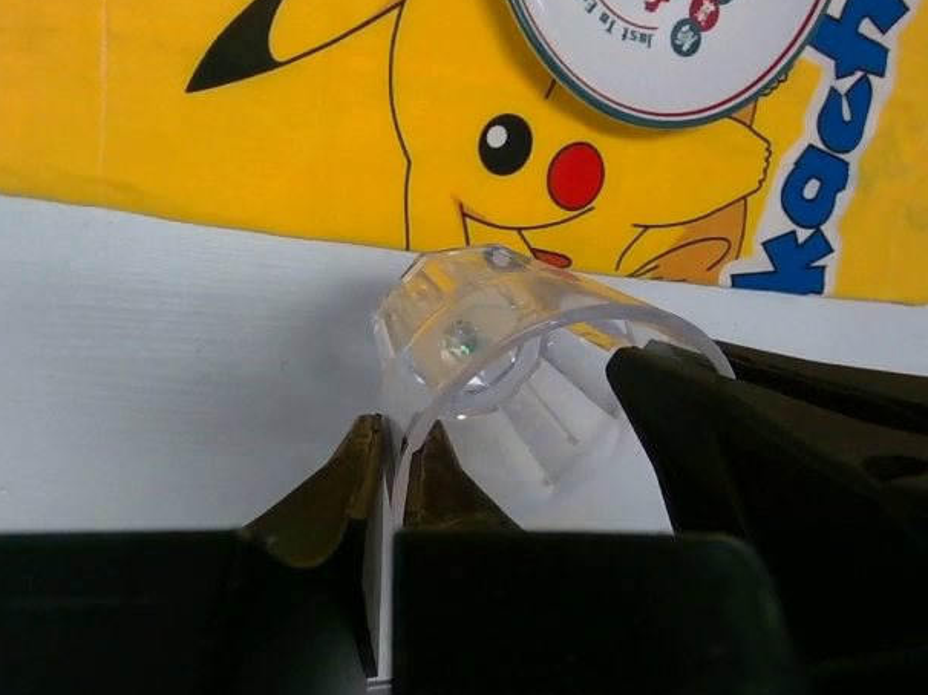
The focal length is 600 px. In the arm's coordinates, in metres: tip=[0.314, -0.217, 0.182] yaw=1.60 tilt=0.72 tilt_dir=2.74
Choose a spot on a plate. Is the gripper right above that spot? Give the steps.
Plate: pixel (657, 58)
Spot straight below the gripper: (306, 321)
Error right in the image: about 0.184 m
Error up in the image: about 0.131 m
Image right, in the arm's axes = (cos(yaw), sin(yaw)) = (cos(1.60), sin(1.60)) = (-0.029, 1.000)
Image up, in the arm's axes = (-sin(yaw), cos(yaw)) = (-1.000, -0.029)
Move = error right * image right + error up * image up = 0.184 * (-0.029, 1.000) + 0.131 * (-1.000, -0.029) = (-0.136, 0.180) m
Goal = tip + move = (0.314, -0.217) + (-0.136, 0.180) = (0.178, -0.037) m
Distance to move = sqrt((-0.136)^2 + 0.180^2) = 0.226 m
Lined up (within 0.02 m)? 0.226 >= 0.02, so no
